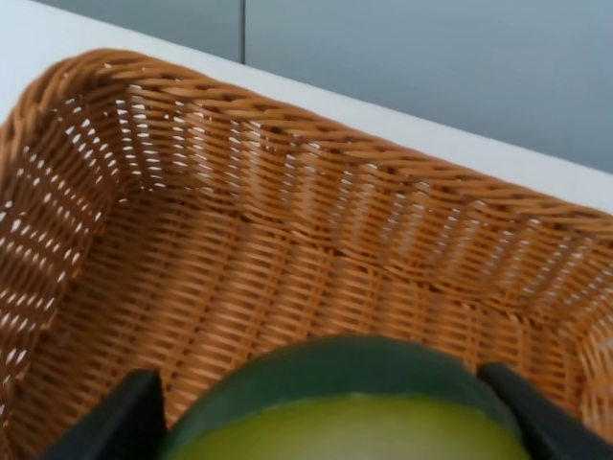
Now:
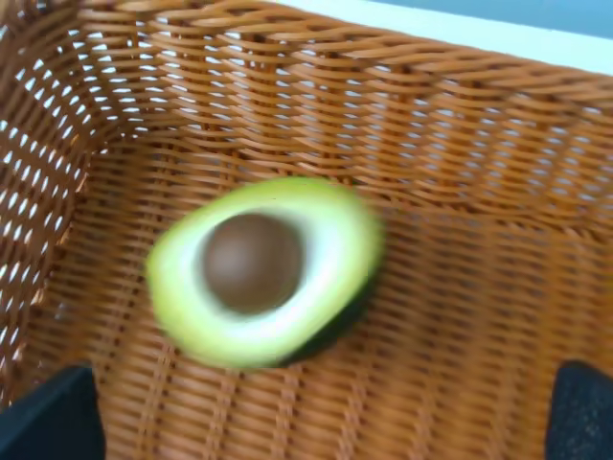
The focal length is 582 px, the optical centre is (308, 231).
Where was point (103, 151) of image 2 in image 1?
[122, 200]
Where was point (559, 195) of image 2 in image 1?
[505, 286]
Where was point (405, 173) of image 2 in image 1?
[381, 251]
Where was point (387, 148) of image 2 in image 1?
[368, 228]
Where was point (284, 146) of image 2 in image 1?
[282, 215]
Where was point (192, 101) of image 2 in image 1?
[209, 168]
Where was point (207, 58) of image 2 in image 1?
[230, 138]
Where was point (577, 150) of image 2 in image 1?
[521, 251]
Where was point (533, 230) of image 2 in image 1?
[482, 313]
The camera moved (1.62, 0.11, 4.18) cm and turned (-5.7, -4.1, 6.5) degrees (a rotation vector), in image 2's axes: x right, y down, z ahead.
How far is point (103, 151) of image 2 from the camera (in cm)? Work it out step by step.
In image 1: (122, 200)
Lens distortion: small
With the camera's turn undone = (122, 200) rotated by (5.7, 4.1, -6.5) degrees = (160, 162)
Disparity in x = 160 − 103 = 57 px
Pixels from centre = 160 − 308 = -148 px
Depth = (focal length × move right − pixels from centre × move ahead) ÷ disparity = (582 × 1.62 − (-148) × 4.18) ÷ 57 = (942.84 − (-618.64)) ÷ 57 = 1561.48 ÷ 57 = 27.4 cm
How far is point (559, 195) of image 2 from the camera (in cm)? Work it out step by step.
In image 1: (505, 286)
Lens distortion: small
With the camera's turn undone = (505, 286) rotated by (5.7, 4.1, -6.5) degrees = (554, 203)
Disparity in y = 203 − 195 = 8 px, too small to triangulate
Depth ≈ 25.8 cm
